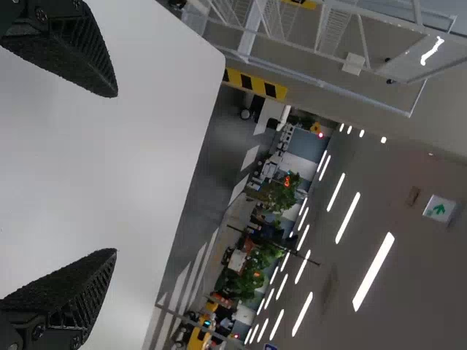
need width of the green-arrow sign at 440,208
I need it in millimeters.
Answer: 257 mm
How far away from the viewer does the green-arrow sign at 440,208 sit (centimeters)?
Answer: 278.2 cm
